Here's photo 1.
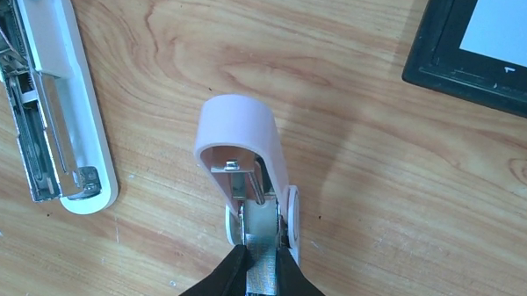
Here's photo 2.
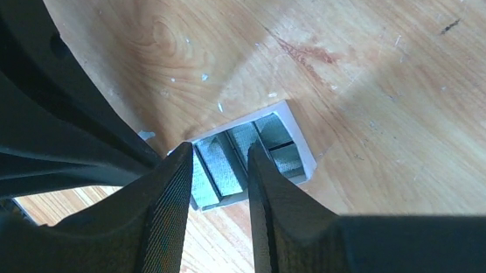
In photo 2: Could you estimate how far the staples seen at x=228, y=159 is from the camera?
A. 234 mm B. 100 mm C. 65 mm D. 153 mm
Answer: D
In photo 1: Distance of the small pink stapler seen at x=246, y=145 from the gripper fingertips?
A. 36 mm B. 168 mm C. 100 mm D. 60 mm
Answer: D
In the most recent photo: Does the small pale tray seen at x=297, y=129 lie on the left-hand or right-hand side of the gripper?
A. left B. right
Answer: B
